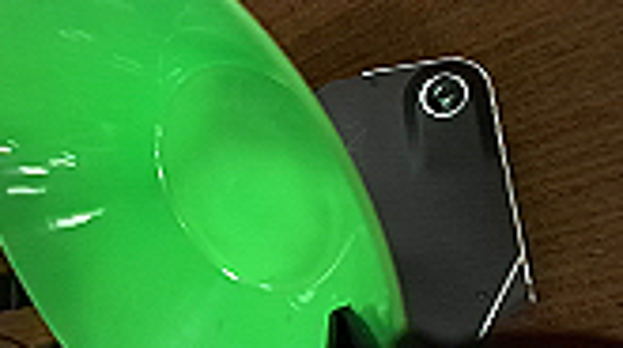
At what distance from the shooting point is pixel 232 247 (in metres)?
0.179

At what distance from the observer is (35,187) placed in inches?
6.73

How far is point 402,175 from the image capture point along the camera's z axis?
0.460 meters

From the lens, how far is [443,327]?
16.30 inches

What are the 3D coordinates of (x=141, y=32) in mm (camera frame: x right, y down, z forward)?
(-70, -58, 140)

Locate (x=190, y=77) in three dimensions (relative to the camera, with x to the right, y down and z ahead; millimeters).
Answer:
(-57, -46, 161)

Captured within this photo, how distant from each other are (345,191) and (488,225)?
1.154 feet

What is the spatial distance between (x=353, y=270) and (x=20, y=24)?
16.9cm

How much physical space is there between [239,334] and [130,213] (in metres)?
0.088

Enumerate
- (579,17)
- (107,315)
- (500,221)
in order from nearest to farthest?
1. (107,315)
2. (500,221)
3. (579,17)

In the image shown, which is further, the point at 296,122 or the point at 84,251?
the point at 84,251

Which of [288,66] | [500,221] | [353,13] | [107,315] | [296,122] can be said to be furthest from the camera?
[353,13]

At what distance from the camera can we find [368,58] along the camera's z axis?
2.443 ft

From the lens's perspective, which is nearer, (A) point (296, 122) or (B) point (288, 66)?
(B) point (288, 66)

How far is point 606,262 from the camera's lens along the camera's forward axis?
1.920 ft

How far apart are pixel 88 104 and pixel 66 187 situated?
0.045m

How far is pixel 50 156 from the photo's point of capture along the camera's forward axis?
17.0cm

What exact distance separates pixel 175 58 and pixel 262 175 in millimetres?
65

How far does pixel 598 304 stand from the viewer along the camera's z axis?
1.945 feet

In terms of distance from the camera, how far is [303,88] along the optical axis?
0.104 m

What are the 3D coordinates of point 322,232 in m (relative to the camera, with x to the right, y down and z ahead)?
(0.005, 0.026, 0.152)

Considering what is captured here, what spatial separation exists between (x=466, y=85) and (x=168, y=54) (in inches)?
15.50

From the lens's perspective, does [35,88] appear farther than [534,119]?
No
